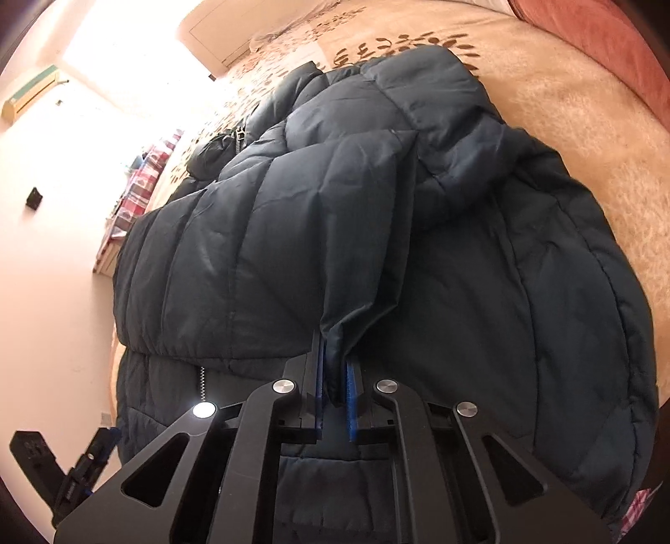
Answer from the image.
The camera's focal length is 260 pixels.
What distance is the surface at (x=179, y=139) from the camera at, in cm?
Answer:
162.4 cm
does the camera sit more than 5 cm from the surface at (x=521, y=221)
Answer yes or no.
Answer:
yes
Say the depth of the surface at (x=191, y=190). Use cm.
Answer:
31.9 cm
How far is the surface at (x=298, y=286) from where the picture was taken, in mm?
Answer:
126 mm
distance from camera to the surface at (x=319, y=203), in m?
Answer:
0.118 m
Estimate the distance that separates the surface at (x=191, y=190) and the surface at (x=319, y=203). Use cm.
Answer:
29.6 cm
